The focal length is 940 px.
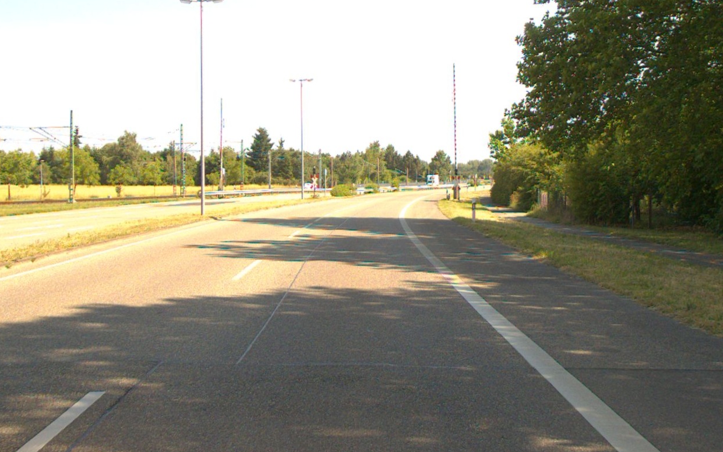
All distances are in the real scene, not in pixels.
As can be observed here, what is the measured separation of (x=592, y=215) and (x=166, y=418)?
139 feet

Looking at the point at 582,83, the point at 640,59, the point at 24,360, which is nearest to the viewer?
the point at 24,360

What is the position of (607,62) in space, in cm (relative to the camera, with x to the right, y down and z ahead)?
(796, -503, 3023)

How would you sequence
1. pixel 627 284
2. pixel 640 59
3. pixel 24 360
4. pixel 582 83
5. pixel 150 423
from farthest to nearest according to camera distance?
pixel 582 83, pixel 640 59, pixel 627 284, pixel 24 360, pixel 150 423

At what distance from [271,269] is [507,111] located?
2042cm

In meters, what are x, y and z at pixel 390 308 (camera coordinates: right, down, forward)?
(0.35, 0.97, 11.65)

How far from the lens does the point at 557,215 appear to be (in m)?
52.4

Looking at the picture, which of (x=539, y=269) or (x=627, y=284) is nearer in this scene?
(x=627, y=284)

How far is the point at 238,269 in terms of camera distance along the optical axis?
16.8m

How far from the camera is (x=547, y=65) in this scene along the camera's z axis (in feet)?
108

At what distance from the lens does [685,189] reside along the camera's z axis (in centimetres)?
3819

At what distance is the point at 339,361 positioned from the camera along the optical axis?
8.18 metres

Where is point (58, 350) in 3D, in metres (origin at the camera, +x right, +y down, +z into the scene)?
(-2.76, 1.08, 8.65)

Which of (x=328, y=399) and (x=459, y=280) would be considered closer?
(x=328, y=399)

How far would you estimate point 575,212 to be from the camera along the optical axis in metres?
46.6

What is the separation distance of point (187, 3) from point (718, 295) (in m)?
36.4

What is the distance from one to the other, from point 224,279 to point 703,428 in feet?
32.9

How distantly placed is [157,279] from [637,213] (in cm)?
4415

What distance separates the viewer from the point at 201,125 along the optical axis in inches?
1782

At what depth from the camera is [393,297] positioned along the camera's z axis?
42.8ft

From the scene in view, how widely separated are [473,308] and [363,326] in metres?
2.13

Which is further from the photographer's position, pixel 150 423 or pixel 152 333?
pixel 152 333

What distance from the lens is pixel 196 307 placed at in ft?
38.4
